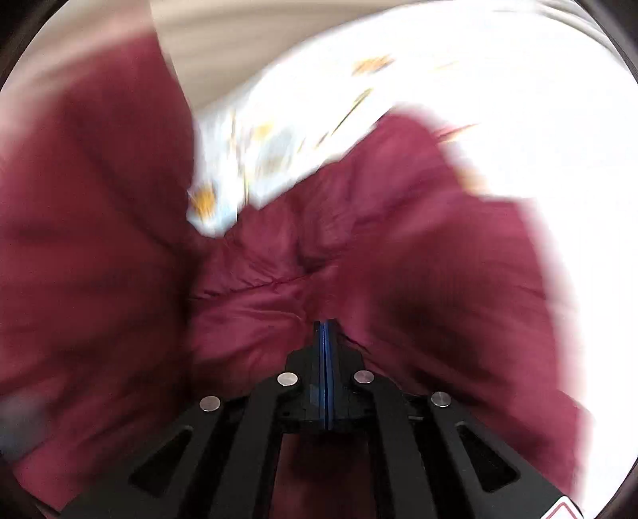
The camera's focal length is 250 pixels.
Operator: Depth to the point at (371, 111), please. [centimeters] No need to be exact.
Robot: The camera is 22 centimeters from the point at (371, 111).
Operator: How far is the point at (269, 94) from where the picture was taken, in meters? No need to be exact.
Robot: Estimated at 0.34 meters.
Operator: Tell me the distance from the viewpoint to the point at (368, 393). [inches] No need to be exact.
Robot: 3 inches or so.
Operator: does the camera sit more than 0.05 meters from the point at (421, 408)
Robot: Yes.
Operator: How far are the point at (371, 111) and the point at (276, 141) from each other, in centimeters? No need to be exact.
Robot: It comes to 14 centimeters.
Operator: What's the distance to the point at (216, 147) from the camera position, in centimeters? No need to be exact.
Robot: It's 44 centimeters away.
